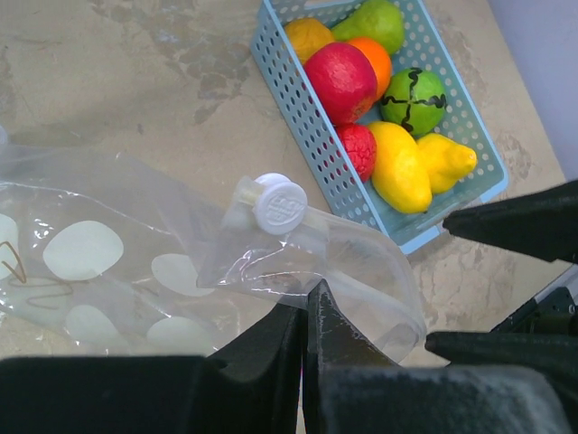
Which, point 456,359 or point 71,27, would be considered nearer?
point 456,359

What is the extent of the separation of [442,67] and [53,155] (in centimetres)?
42.7

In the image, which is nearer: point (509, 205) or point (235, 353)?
point (235, 353)

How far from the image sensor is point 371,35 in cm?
45.1

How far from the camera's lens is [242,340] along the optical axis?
0.291ft

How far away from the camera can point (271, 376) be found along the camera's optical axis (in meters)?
0.063

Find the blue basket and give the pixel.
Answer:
[290, 99]

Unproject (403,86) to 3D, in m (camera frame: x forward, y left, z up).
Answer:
(0.438, -0.133, 0.151)

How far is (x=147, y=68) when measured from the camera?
1.330 ft

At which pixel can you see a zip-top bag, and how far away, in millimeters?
(78, 258), 353 millimeters

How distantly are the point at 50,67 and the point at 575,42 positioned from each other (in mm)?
755

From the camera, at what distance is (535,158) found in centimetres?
61.3

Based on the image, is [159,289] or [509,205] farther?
[159,289]

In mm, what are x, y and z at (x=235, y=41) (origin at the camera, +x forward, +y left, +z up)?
(449, 60, 199)

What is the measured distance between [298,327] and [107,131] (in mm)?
338

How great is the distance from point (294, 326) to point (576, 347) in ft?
0.281

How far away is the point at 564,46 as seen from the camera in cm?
62.3

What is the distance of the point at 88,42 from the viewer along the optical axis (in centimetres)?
38.9

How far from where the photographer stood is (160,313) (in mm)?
359
